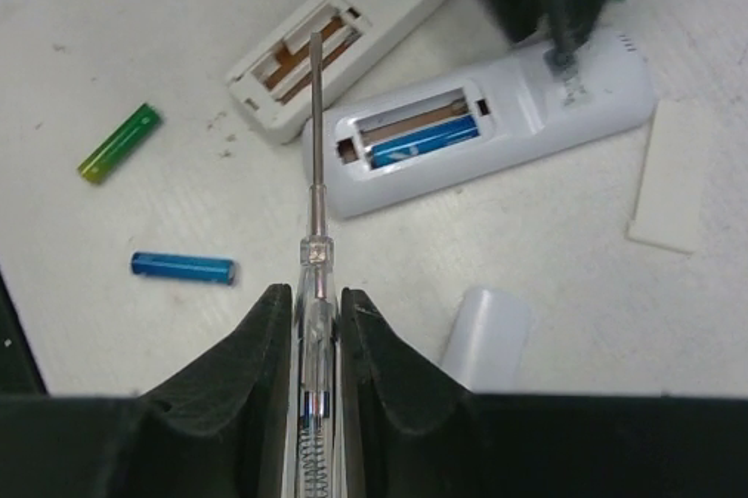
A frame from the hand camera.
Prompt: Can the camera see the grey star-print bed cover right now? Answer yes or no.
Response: no

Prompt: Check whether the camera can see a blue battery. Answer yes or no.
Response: yes

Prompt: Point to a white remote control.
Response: x=506, y=120

